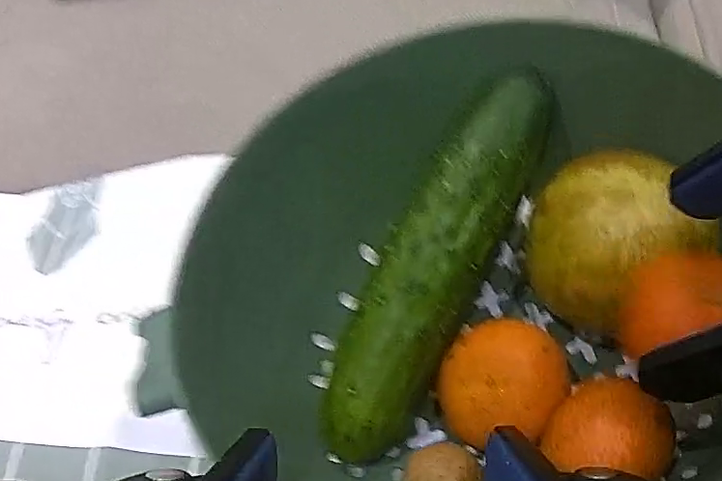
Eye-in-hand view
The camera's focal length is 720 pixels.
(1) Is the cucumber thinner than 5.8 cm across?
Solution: Yes.
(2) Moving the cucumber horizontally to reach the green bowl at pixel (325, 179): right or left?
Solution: left
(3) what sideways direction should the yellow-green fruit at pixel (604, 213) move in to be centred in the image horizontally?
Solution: left
